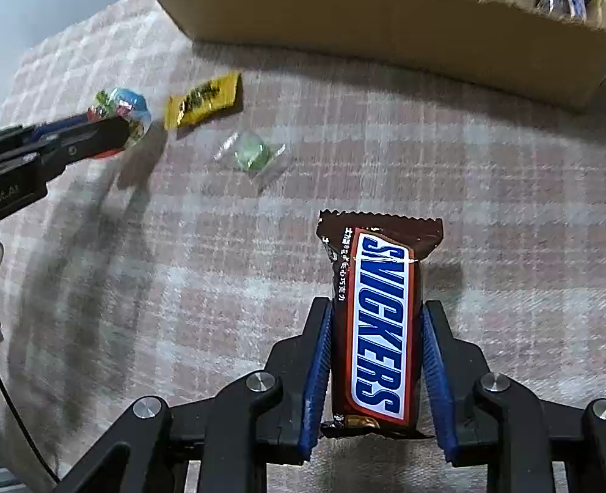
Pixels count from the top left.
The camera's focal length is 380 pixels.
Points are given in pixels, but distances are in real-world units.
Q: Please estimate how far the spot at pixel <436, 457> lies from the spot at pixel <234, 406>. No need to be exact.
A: 11 cm
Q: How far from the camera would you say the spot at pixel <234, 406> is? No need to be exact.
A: 7 cm
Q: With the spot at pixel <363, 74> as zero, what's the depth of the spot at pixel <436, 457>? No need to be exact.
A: -5 cm
